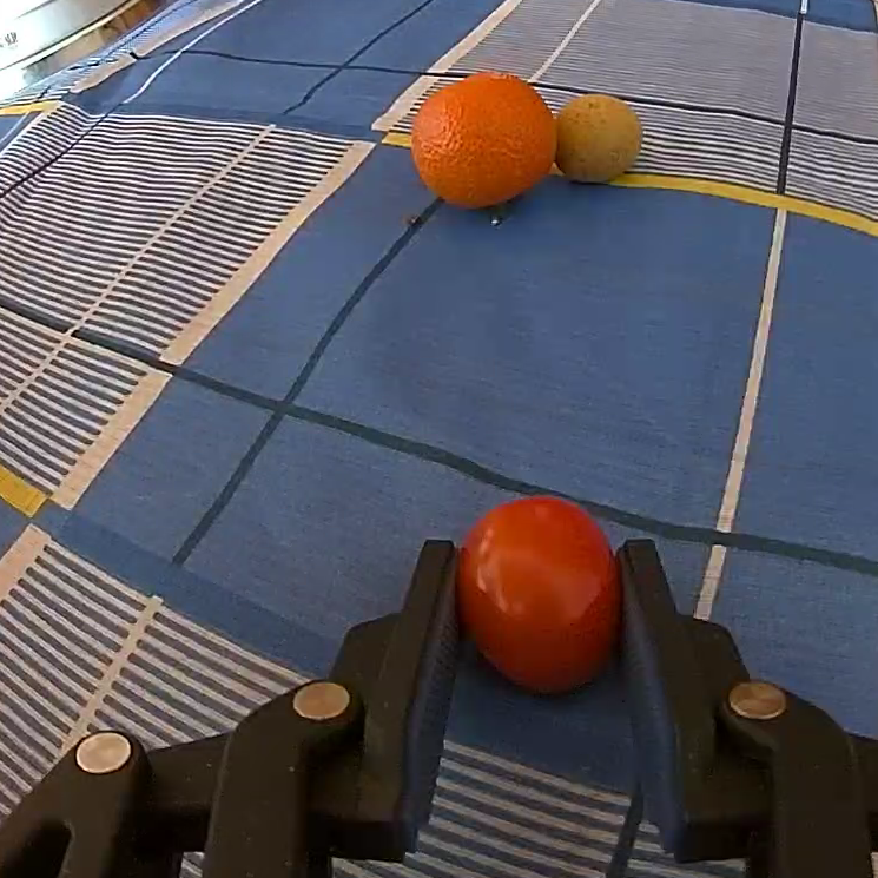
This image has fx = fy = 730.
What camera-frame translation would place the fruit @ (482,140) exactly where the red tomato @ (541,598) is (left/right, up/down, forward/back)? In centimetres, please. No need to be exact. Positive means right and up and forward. (1, -9, -7)
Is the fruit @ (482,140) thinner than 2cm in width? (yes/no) No
